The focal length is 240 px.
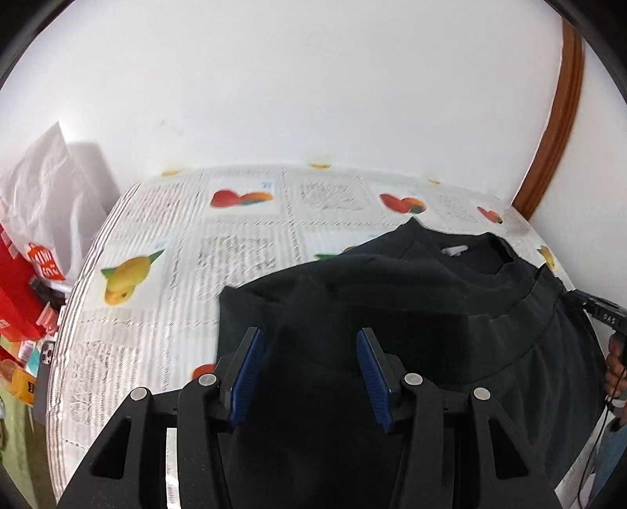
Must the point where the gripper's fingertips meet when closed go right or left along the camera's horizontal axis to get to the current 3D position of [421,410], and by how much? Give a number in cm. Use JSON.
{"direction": "right", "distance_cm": 3.4}

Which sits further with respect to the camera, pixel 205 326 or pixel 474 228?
pixel 474 228

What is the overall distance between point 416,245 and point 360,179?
0.194 metres

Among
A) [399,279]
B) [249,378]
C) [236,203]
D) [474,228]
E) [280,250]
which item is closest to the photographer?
[249,378]

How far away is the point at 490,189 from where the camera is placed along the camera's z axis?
1.602 feet

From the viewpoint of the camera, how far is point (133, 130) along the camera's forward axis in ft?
0.860

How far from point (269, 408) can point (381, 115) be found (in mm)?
434

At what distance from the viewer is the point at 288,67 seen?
257 millimetres

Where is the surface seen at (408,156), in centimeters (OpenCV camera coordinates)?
(19.2, -22.5, 40.6)

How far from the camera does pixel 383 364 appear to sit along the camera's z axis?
0.085m

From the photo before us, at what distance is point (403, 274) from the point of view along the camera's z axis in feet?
0.696

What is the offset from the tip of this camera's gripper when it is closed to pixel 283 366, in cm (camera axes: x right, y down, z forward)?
(-1.8, 2.9, 1.9)

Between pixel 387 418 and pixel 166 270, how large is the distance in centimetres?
23.1

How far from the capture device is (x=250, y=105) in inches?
11.58

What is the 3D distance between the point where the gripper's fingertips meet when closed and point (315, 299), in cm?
5.2

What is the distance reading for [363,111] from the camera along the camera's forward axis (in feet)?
1.078

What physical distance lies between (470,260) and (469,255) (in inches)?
0.48

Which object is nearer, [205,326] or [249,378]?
[249,378]

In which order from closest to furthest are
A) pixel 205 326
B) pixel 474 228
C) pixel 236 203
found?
pixel 205 326
pixel 236 203
pixel 474 228

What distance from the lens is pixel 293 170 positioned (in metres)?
0.375

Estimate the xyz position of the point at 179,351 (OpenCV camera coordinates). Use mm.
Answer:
(-106, 66, 165)

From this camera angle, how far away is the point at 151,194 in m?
0.291

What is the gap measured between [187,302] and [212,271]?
4.2 centimetres

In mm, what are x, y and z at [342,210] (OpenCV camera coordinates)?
(44, -83, 323)

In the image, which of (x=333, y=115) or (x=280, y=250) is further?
(x=333, y=115)

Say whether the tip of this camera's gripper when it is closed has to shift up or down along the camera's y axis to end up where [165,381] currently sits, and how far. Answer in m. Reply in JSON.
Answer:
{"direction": "down", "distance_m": 0.051}

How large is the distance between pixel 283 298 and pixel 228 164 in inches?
11.41
